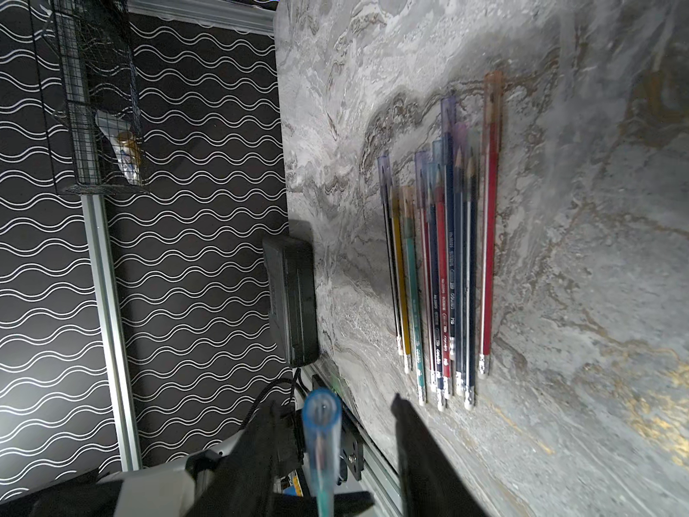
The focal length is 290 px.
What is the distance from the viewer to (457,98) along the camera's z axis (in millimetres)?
215

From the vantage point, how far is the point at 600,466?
16.0 centimetres

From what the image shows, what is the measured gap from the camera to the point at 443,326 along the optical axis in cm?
24.7

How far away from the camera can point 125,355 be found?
0.62 m

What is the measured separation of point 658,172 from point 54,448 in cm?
94.0

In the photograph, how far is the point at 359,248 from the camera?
38.0 cm

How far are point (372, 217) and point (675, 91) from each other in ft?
0.81

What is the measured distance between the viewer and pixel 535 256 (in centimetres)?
17.7

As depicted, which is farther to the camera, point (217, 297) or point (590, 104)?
point (217, 297)

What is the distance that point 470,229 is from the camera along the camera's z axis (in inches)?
8.44

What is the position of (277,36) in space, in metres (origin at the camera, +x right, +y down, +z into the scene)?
(-0.144, -0.443, 0.609)

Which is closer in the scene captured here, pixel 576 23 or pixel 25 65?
pixel 576 23

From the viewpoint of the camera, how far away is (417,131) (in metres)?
0.26

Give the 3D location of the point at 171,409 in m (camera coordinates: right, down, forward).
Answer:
(-0.408, 0.331, 0.679)

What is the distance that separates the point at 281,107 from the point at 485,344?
614mm

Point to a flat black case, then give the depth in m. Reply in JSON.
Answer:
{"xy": [292, 300], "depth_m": 0.546}

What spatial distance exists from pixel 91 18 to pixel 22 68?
178 mm

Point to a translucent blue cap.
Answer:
(321, 415)

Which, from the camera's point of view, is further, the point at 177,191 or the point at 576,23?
the point at 177,191
